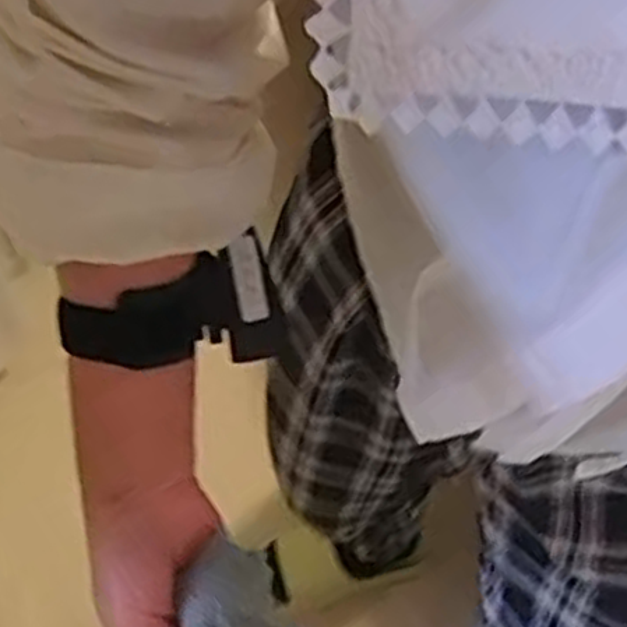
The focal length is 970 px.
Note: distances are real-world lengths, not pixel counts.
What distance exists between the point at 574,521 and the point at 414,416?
0.432ft

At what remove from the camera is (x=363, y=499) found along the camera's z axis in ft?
2.438

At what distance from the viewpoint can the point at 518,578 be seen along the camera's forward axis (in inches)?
24.45

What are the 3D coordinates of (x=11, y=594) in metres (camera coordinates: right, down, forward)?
(-0.369, 0.343, 1.133)

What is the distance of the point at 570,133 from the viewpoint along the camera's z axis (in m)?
0.212

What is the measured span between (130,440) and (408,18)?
0.842 ft

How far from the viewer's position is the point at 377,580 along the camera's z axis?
1.189 metres

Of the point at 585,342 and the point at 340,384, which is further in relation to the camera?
the point at 340,384

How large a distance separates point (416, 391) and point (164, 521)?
12.9 cm

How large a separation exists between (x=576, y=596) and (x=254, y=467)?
624mm

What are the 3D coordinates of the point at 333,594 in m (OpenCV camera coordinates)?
(0.025, 0.347, 1.176)

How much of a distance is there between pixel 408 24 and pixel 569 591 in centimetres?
45.9

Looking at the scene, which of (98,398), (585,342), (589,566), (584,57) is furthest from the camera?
(589,566)

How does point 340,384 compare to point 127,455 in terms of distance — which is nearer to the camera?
point 127,455

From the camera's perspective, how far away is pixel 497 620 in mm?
662

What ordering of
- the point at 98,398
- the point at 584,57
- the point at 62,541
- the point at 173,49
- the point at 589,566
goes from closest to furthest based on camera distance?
the point at 584,57 → the point at 173,49 → the point at 98,398 → the point at 589,566 → the point at 62,541

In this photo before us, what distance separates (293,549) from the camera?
1183 mm

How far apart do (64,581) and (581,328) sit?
106.5cm

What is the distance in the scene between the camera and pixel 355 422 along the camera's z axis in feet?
2.081

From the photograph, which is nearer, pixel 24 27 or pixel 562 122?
pixel 562 122

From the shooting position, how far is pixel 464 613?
3.889 feet

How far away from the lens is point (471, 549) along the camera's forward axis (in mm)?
1213

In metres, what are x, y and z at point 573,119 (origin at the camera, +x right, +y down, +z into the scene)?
(0.053, -0.039, 0.211)
